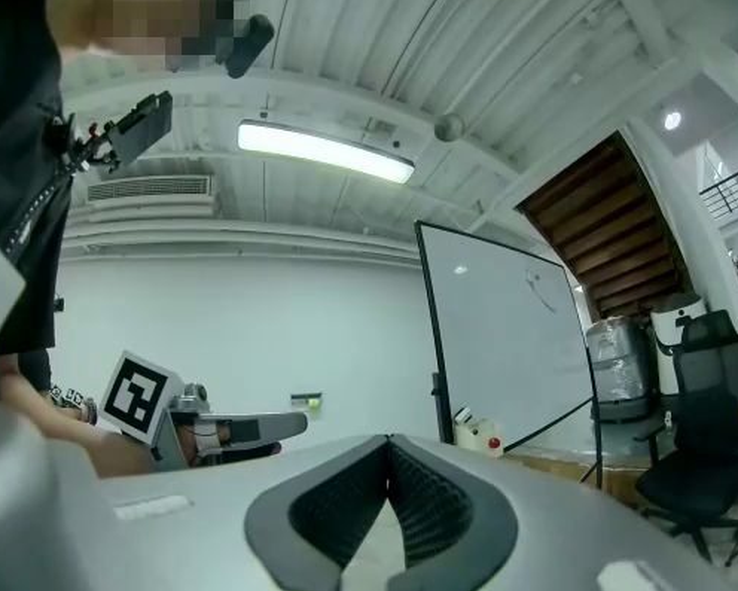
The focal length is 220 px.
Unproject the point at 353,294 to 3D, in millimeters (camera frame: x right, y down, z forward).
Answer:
(-181, -19, 2601)

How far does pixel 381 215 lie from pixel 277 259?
1262 mm

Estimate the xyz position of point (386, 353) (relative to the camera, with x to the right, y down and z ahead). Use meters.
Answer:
(0.186, 0.640, 2.417)

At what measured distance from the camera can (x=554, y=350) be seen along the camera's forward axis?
85.9 cm

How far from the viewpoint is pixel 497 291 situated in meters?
0.860

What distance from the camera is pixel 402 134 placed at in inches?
62.52

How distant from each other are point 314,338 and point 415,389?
1252 mm

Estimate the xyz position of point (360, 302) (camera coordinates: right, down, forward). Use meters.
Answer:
(-0.095, 0.083, 2.582)

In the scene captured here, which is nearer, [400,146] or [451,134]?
[451,134]

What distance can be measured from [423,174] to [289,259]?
166.3 cm

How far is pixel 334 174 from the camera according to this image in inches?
76.42

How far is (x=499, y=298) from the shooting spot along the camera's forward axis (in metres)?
0.845

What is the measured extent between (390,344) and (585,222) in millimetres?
2566

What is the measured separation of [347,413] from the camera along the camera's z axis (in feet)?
6.630

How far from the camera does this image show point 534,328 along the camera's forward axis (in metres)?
0.861

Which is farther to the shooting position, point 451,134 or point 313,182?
point 313,182

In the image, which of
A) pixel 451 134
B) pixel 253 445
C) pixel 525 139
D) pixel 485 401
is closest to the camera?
pixel 253 445

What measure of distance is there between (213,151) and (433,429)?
10.822 ft

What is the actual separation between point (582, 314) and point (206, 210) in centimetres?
509.8

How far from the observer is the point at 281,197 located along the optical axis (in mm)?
2117

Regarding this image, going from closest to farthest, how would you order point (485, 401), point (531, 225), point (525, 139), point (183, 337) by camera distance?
point (485, 401) → point (525, 139) → point (183, 337) → point (531, 225)

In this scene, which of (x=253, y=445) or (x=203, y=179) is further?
(x=203, y=179)

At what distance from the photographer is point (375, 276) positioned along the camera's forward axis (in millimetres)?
2796
